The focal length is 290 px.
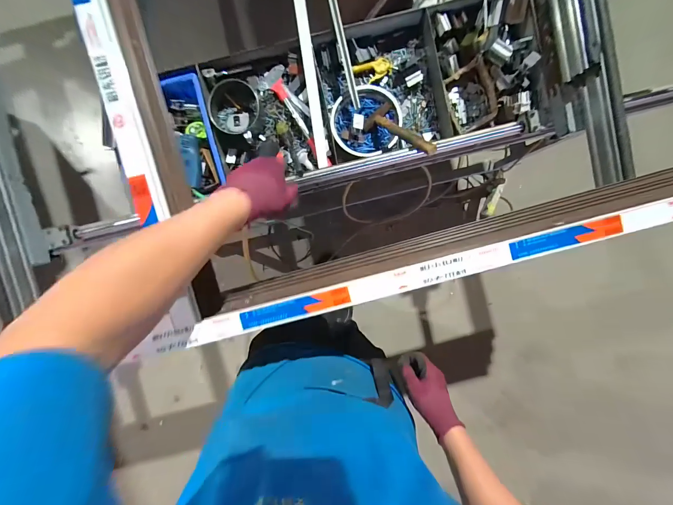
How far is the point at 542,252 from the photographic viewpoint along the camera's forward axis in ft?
1.293

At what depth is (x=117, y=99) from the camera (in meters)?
0.387

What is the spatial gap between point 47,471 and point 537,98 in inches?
47.84

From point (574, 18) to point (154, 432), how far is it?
213.2cm

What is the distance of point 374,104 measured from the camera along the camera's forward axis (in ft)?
2.870

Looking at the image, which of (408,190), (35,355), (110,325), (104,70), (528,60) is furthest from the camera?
(408,190)

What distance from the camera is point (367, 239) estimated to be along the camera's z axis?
1423mm

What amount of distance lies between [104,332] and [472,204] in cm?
149.6

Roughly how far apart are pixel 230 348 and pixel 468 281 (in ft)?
4.059

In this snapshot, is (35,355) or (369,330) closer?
(35,355)

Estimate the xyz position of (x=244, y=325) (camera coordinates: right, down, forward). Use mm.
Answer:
(-127, 101, 398)

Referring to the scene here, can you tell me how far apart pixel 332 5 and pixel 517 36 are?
23.58 inches

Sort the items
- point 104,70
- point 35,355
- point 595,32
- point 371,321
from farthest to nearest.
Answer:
1. point 371,321
2. point 595,32
3. point 104,70
4. point 35,355

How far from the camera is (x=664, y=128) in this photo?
833 mm

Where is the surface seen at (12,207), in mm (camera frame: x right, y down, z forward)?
(-729, -102, 650)

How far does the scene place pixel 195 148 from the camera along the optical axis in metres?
0.817

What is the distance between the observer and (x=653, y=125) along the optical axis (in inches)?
34.31

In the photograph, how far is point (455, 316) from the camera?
4.637 ft

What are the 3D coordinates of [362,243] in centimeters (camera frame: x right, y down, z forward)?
(13.1, -4.4, 143.2)

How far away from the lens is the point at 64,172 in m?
1.401

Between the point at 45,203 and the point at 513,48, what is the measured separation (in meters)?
2.108

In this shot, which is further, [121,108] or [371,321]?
[371,321]

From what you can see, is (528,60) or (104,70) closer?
(104,70)
